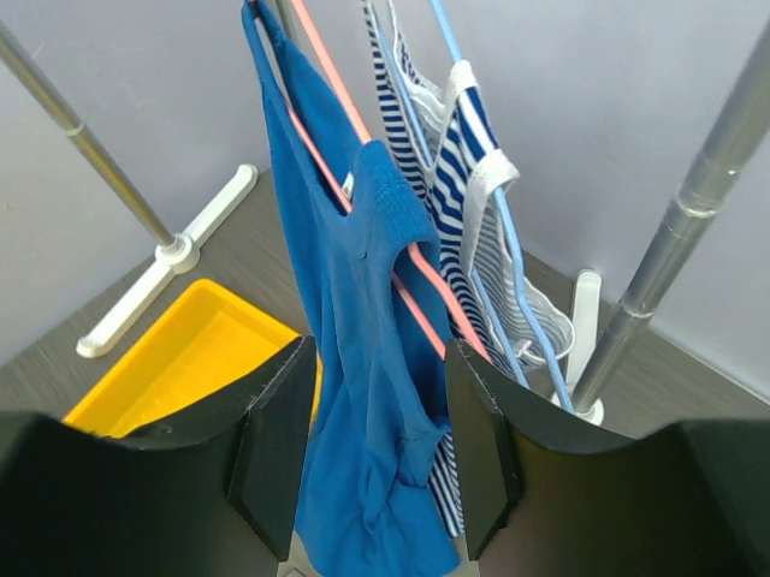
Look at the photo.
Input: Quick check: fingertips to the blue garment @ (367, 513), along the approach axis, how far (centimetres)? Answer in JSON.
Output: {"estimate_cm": 4.9}
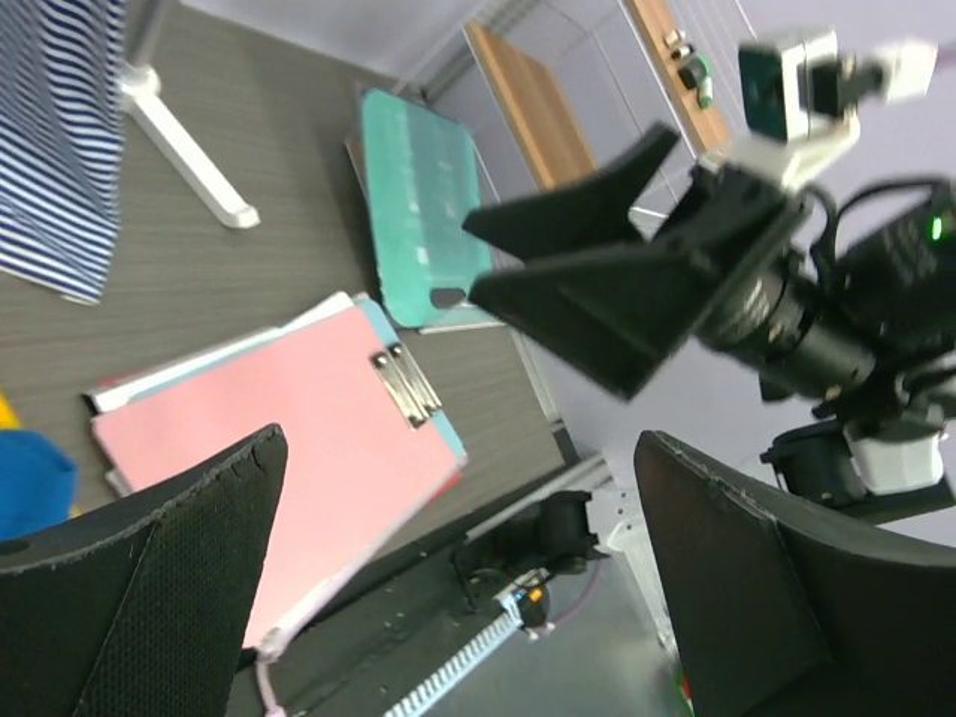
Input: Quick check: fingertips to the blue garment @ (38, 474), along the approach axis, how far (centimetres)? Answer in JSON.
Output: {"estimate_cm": 9.7}
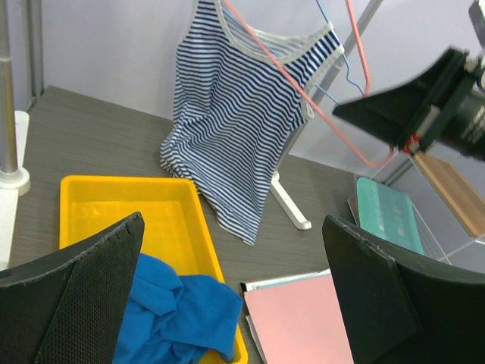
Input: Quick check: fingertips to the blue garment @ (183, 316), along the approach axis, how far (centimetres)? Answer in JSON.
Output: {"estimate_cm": 5.0}
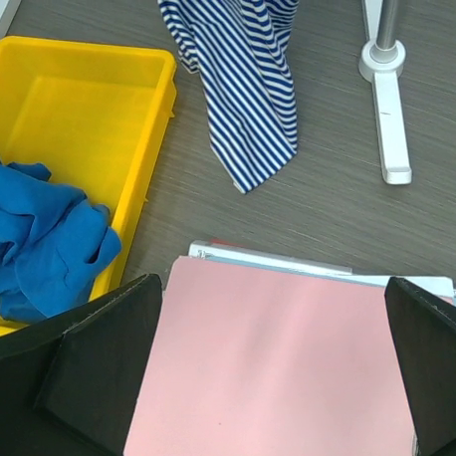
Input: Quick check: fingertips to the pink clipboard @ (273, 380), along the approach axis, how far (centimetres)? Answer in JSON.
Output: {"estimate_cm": 6.2}
